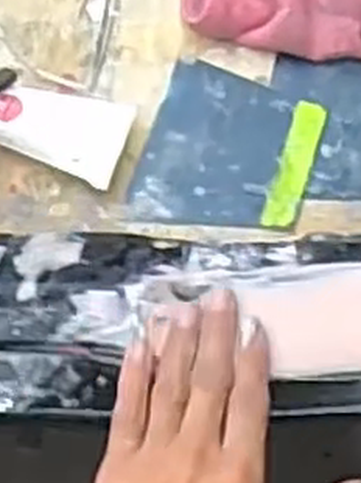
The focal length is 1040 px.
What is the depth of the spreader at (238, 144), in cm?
61.0
